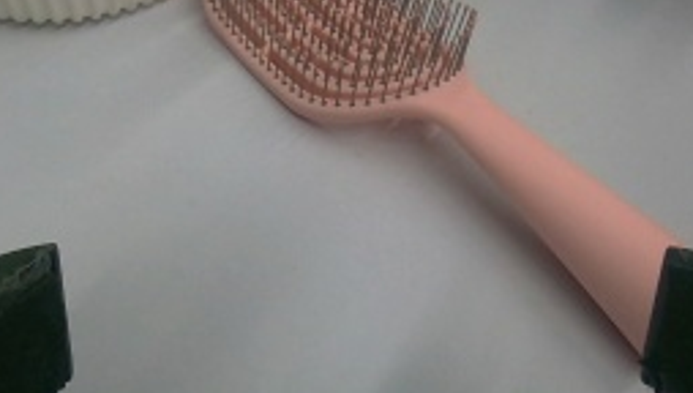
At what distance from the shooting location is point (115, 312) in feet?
0.51

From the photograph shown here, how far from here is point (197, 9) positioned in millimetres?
246

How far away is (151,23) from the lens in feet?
0.78

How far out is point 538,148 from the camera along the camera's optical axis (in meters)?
0.18

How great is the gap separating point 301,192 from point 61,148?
0.08 m

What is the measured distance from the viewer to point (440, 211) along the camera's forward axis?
0.644ft

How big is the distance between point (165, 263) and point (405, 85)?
0.10m

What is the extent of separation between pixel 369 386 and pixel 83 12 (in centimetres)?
17.6

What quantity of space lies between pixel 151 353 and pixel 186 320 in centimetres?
1.3

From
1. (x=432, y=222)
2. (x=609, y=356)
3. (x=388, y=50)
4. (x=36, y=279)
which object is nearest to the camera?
(x=36, y=279)

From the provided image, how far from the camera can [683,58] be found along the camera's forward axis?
27.3 centimetres

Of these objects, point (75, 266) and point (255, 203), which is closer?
point (75, 266)

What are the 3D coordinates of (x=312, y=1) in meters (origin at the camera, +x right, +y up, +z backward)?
(-0.014, 0.076, -0.237)

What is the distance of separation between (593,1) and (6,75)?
25.9cm

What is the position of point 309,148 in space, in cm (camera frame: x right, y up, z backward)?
(-1.3, 1.6, -20.5)

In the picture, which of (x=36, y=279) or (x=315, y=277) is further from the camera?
(x=315, y=277)

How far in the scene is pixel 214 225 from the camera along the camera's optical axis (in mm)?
179

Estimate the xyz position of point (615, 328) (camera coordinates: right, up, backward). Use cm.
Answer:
(7.8, -3.9, -17.7)

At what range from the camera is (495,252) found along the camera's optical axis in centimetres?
18.9

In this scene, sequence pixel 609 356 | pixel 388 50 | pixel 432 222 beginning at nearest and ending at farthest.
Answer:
pixel 609 356
pixel 432 222
pixel 388 50

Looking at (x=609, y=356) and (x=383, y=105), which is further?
(x=383, y=105)

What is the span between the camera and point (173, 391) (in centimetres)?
14.5

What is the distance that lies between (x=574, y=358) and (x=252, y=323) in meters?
0.09
